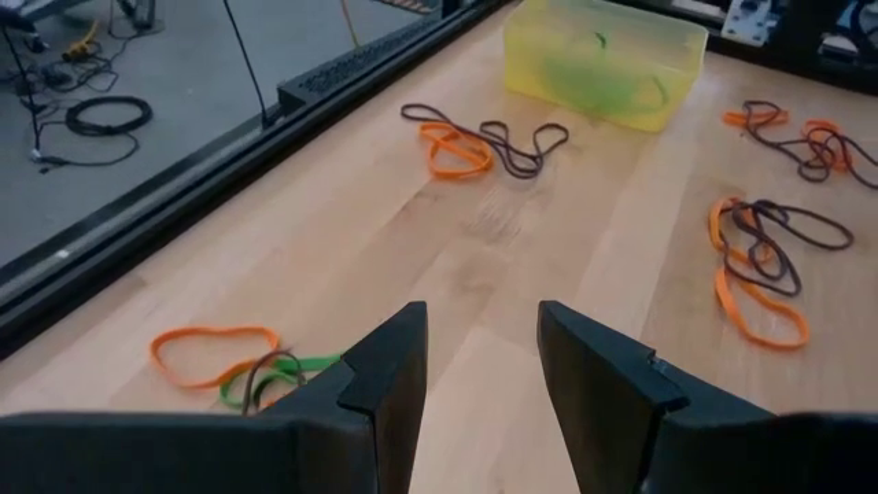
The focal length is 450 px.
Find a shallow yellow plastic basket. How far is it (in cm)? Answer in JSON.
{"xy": [605, 56], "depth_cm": 40.9}
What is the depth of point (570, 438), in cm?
8.7
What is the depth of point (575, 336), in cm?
8.3
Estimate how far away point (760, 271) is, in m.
0.321
